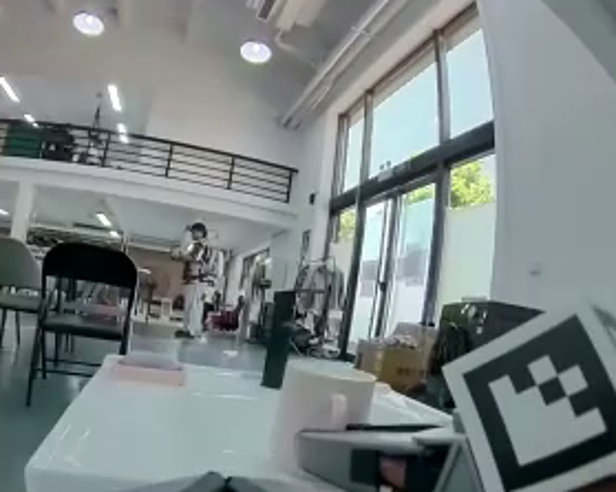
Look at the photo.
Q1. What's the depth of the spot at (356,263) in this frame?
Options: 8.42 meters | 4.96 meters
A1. 4.96 meters

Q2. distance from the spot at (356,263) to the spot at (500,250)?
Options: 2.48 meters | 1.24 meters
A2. 2.48 meters

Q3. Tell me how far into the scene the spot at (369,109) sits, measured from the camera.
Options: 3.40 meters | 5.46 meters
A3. 5.46 meters

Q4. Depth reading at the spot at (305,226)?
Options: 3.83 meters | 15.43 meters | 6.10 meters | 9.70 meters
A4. 6.10 meters

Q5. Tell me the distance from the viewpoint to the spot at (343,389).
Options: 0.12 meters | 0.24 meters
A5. 0.24 meters

